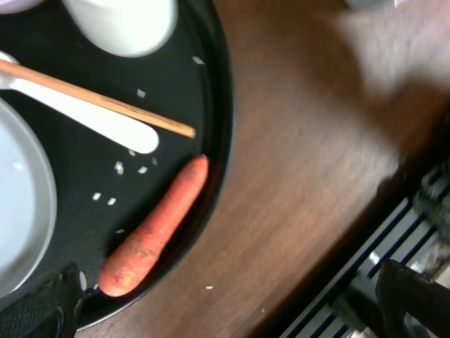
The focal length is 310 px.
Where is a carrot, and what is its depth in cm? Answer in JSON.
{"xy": [132, 259], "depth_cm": 22.9}
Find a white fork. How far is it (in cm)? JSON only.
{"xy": [117, 127], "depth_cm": 23.3}
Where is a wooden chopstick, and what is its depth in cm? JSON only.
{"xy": [168, 125], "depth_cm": 23.9}
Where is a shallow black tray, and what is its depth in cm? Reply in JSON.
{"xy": [188, 88], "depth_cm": 24.6}
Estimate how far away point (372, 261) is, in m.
0.29
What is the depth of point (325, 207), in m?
0.29
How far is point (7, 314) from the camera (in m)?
0.07
